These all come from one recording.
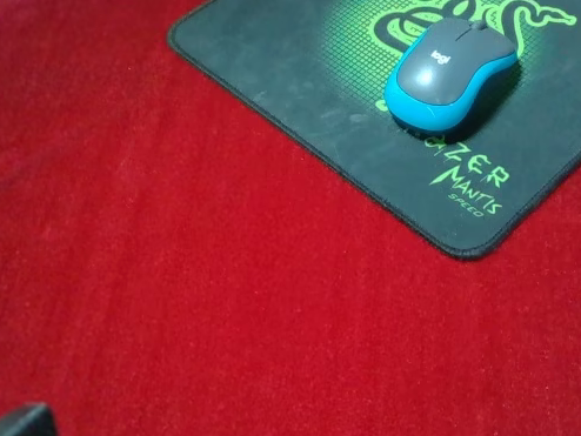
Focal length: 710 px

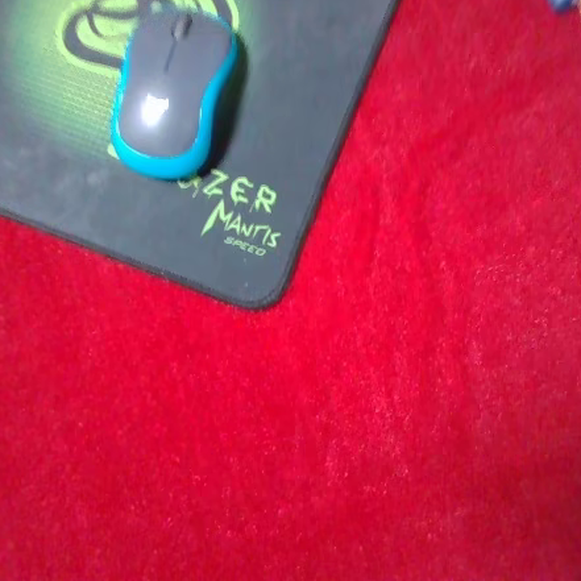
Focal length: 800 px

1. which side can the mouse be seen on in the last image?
Left.
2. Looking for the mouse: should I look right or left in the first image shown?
Right.
